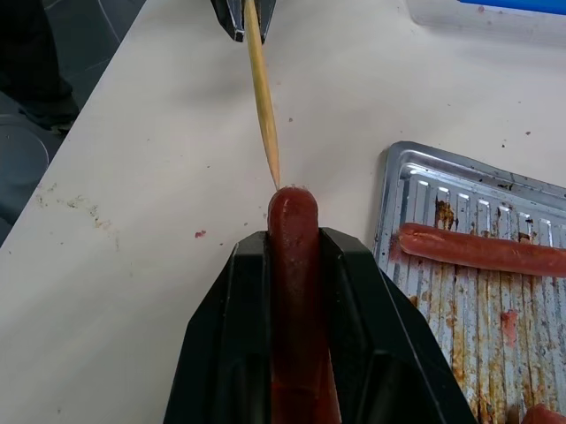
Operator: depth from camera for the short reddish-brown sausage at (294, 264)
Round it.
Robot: 0.09 metres
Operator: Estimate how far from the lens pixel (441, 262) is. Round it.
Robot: 0.18 metres
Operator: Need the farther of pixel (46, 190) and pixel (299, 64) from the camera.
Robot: pixel (299, 64)
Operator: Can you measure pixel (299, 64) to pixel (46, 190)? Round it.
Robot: 0.17 metres
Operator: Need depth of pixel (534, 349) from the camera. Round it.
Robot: 0.17 metres
